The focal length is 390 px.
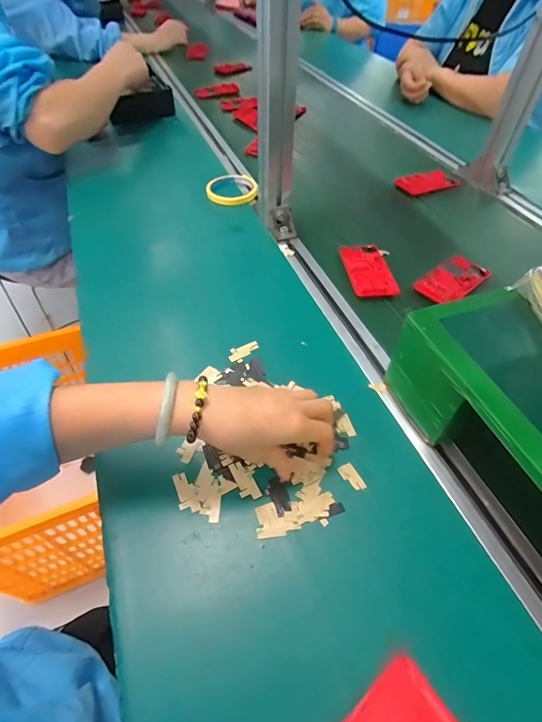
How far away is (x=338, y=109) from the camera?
4.301ft

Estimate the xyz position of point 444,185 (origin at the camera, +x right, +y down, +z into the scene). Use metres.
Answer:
(0.332, -0.336, 0.742)

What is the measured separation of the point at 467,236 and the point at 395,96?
21.22 inches

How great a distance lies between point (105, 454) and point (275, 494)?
0.163 m

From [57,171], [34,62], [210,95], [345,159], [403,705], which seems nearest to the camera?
[403,705]

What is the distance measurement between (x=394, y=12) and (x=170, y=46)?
149.3 cm

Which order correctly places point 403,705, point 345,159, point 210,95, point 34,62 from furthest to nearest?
point 345,159
point 210,95
point 34,62
point 403,705

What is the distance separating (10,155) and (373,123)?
110.9 cm

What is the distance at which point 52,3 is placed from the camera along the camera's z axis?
3.795 feet

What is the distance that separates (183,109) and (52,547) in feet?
3.225

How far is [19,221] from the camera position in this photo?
828 mm

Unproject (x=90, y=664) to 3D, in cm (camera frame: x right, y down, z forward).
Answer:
(-15.2, 25.5, 32.6)

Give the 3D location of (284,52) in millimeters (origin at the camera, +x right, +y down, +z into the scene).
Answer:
(16, -365, 458)

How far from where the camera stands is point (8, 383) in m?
0.308

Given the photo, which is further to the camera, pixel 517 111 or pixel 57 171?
pixel 57 171

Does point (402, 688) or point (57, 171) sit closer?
point (402, 688)

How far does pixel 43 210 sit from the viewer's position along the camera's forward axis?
83.9 cm

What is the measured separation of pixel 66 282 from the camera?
0.981m

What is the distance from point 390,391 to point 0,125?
0.762 metres

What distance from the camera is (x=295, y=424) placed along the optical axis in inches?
12.94

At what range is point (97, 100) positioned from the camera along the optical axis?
0.754 meters

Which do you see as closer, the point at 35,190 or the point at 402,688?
the point at 402,688

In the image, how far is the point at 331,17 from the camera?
149.3 cm
